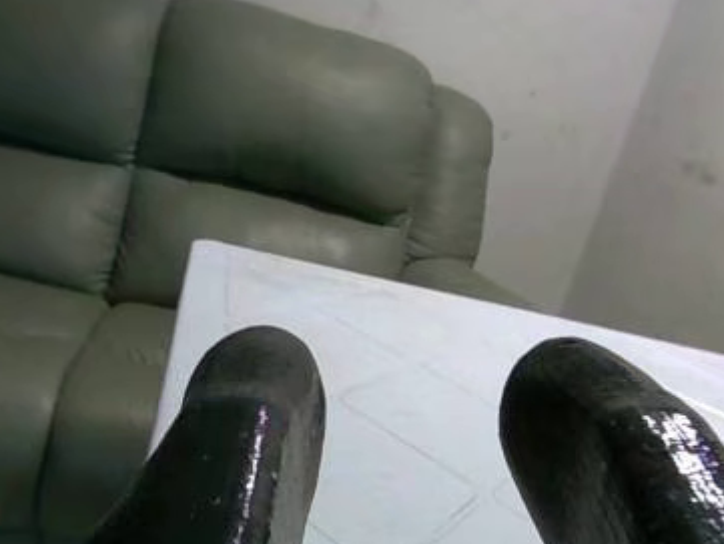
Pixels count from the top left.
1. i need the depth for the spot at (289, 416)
3.2 in
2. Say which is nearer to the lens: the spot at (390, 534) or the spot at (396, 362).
the spot at (390, 534)
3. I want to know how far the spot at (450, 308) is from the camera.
29.8 in
